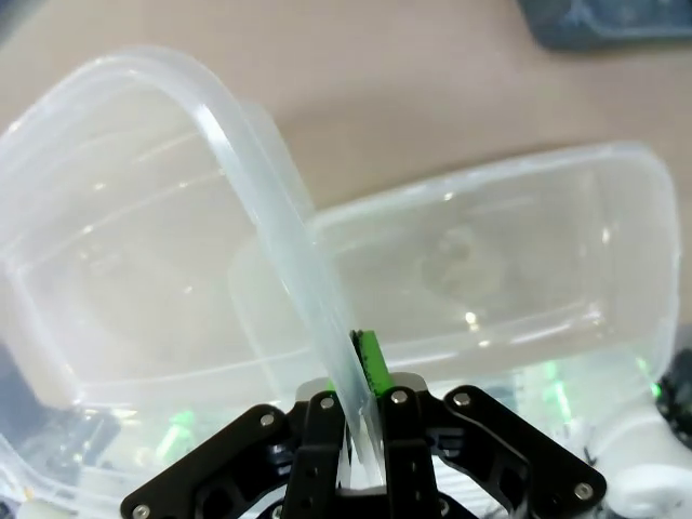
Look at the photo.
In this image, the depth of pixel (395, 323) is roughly 37 cm.
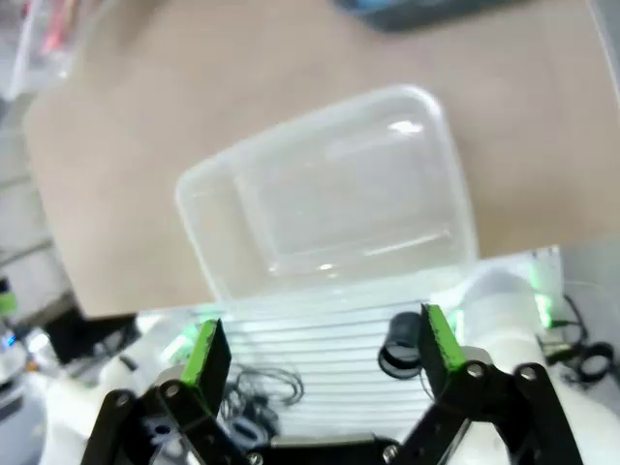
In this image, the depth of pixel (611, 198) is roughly 31 cm.
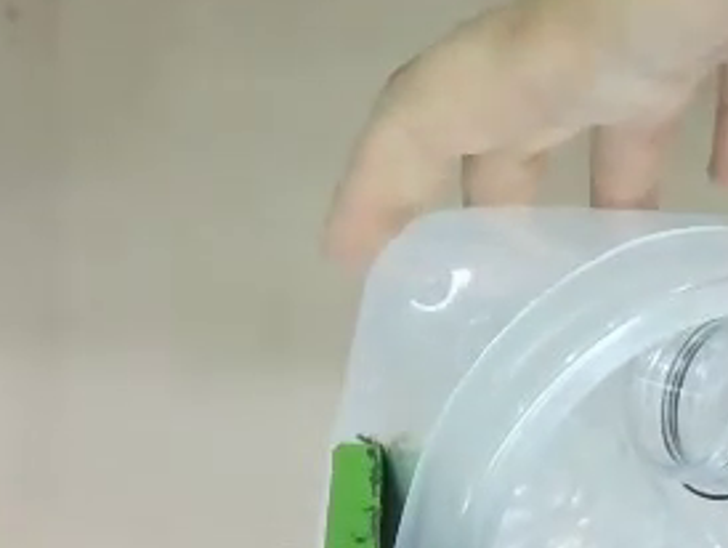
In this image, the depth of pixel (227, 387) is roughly 46 cm.
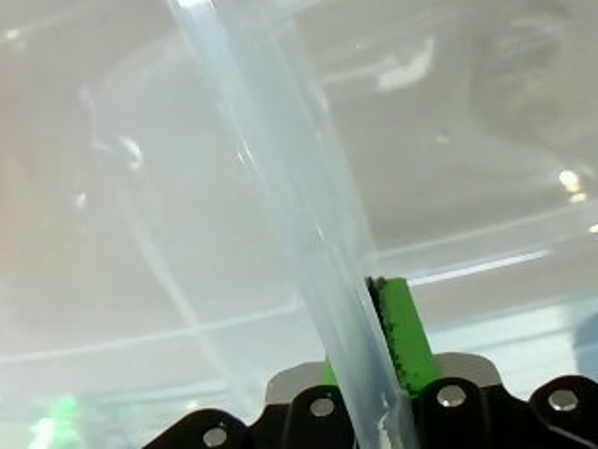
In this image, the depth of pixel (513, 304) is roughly 37 cm.
